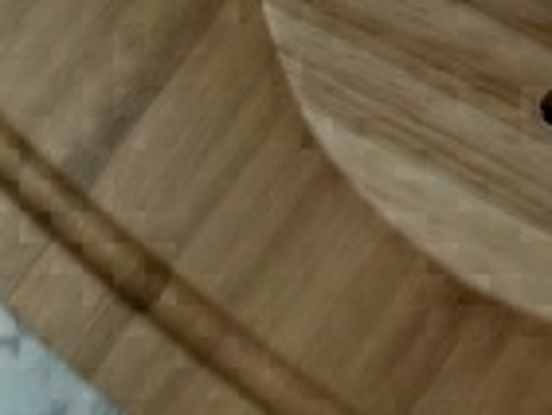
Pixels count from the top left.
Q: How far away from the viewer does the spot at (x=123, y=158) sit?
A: 23.2 centimeters.
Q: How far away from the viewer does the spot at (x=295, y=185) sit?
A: 22.2 centimeters.
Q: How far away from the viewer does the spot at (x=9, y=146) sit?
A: 23.8 centimeters.
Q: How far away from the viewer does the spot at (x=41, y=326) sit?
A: 23.0 centimeters.
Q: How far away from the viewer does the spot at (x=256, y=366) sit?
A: 21.9 centimeters.
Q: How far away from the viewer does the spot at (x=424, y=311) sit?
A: 21.3 centimeters.
